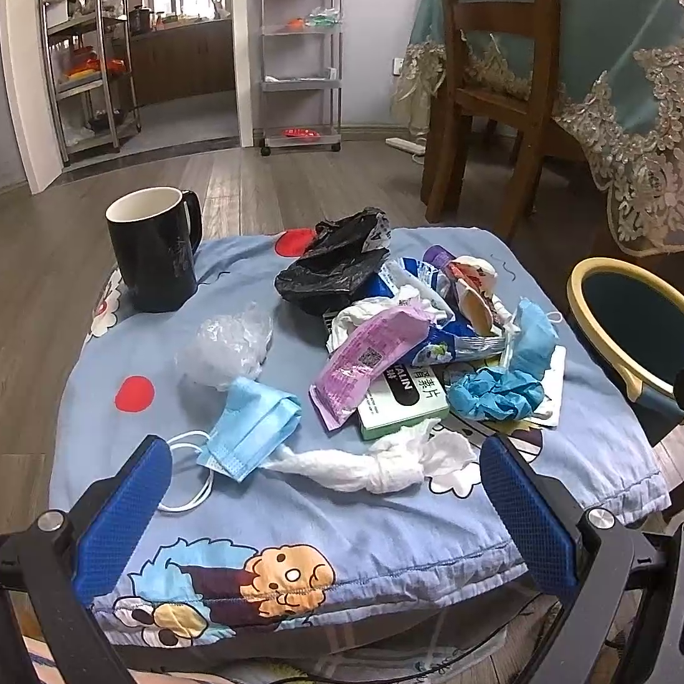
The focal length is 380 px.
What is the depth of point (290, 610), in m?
0.183
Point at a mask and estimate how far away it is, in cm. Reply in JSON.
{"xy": [249, 429], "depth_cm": 24.4}
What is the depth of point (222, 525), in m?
0.225
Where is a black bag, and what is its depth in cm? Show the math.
Position in the image: (337, 264)
Endpoints: (300, 308), (377, 209)
Size in pixels = √((377 − 300)² + (308 − 209)²) = 125 px
Actual size ≈ 11.6 cm
Distance = focal length × actual size ÷ size in pixels = 380 × 11.6 ÷ 125 = 35.3 cm
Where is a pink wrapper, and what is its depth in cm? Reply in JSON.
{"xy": [368, 358], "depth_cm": 28.4}
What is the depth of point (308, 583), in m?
0.191
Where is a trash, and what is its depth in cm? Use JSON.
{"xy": [393, 333], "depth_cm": 27.3}
